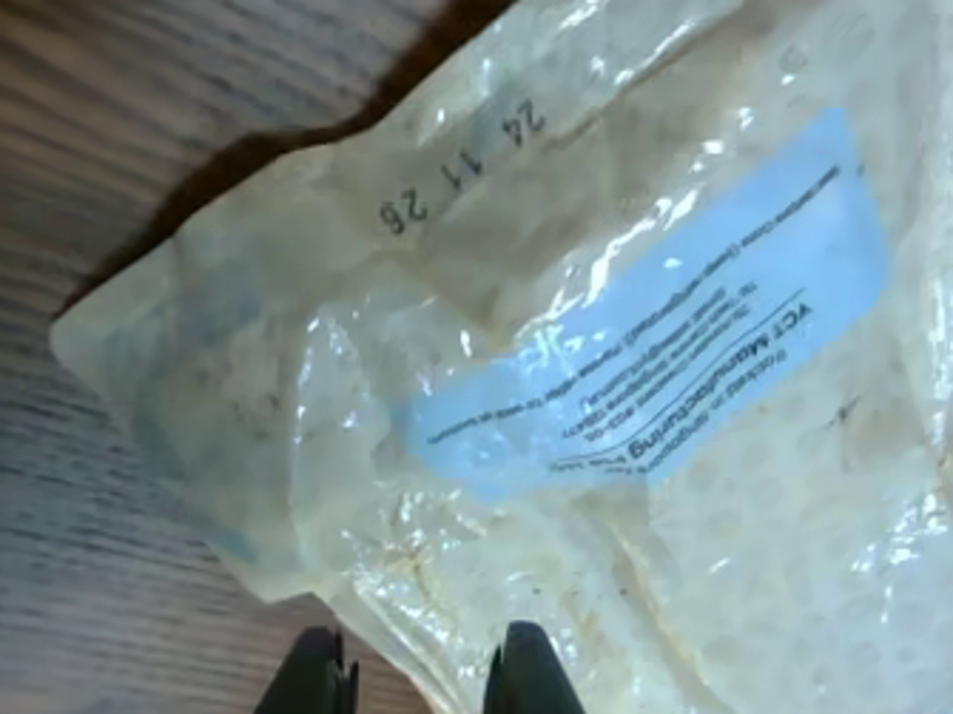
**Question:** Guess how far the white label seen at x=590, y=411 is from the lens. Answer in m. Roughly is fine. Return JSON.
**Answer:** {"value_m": 0.13}

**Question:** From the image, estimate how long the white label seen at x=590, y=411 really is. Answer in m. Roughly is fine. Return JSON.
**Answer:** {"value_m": 0.07}

